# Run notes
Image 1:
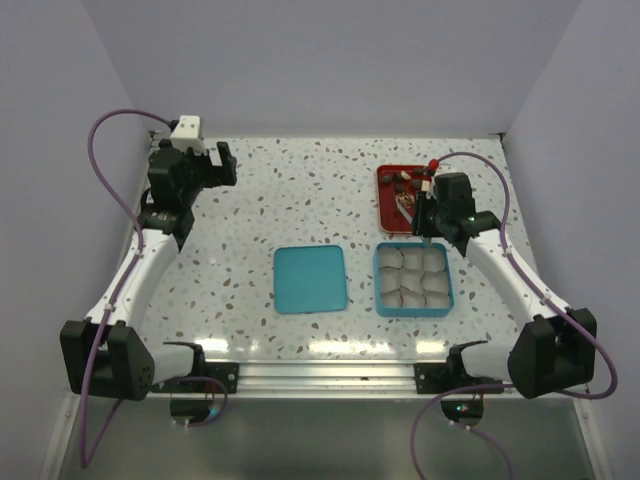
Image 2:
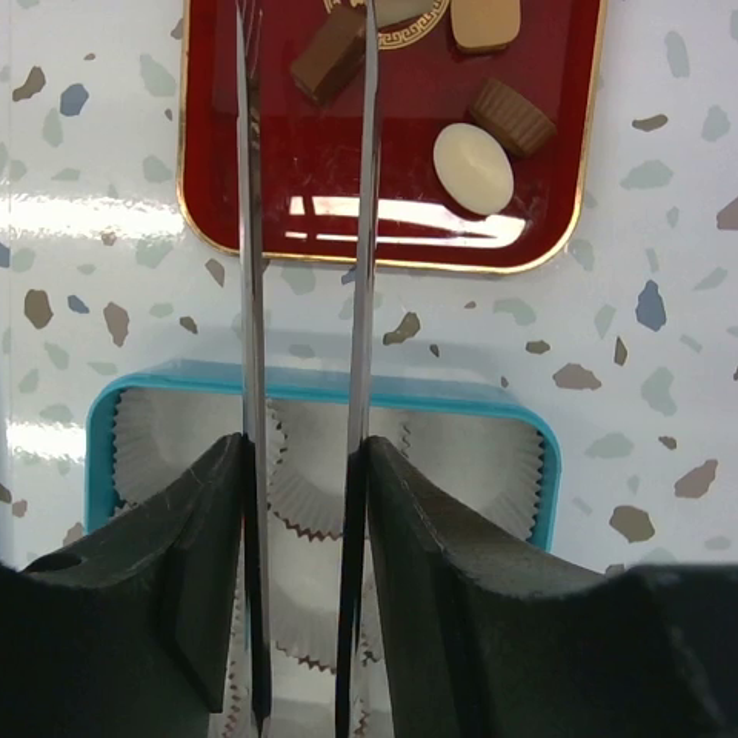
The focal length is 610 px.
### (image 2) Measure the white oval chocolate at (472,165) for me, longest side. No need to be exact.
~39 millimeters.

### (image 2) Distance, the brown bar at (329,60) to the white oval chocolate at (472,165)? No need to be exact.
~72 millimeters.

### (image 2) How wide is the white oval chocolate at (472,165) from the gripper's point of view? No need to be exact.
~28 millimeters.

